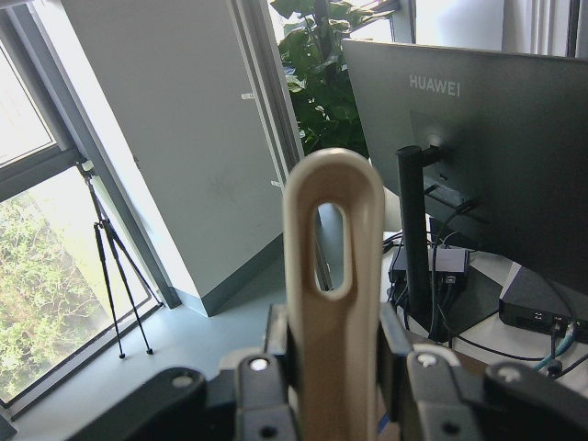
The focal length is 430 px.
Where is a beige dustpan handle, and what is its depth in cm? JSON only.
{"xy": [333, 323], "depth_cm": 14.4}
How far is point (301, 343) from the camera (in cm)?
13.5
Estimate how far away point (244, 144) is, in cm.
196.0
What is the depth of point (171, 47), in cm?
159.9
